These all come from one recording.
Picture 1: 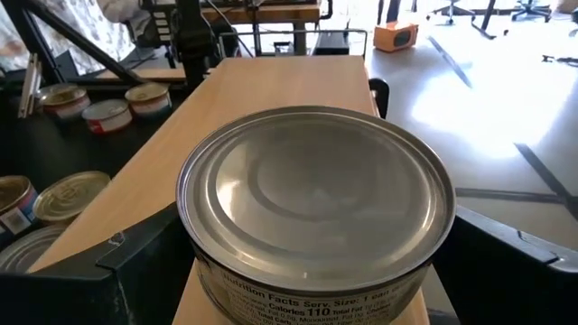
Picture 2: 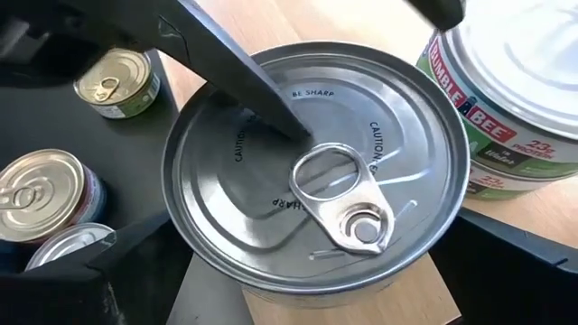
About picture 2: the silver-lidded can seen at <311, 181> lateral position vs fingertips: 0.003 meters left
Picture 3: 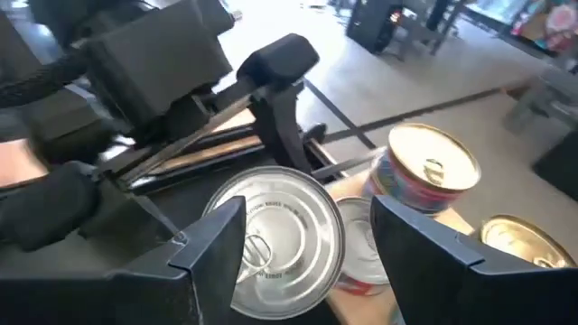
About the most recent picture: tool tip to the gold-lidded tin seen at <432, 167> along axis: 0.153 meters
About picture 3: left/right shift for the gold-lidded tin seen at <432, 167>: 0.120 meters right
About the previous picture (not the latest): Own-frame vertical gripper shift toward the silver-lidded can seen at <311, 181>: up
